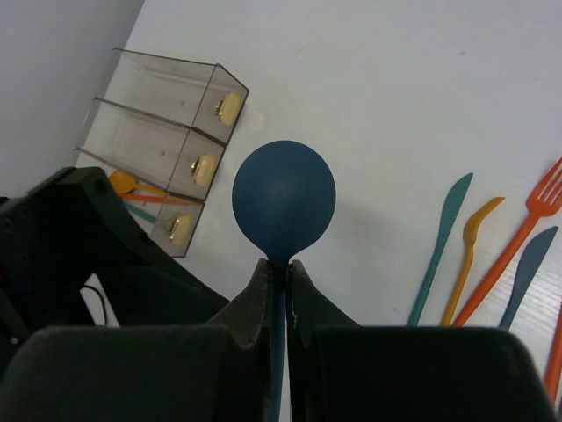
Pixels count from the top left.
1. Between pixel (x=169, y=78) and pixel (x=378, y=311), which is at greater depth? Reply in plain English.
Measured from the camera, the farther of pixel (x=169, y=78) and pixel (x=378, y=311) is pixel (x=169, y=78).
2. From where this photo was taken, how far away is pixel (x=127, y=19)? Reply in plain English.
The camera depth at pixel (x=127, y=19) is 65.3cm.
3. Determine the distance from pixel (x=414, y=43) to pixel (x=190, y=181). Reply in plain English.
The segment joining pixel (x=414, y=43) and pixel (x=190, y=181) has a length of 29.1cm.
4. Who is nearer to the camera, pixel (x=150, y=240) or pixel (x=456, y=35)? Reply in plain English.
In the depth comparison of pixel (x=150, y=240) and pixel (x=456, y=35), the closer one is pixel (x=150, y=240).
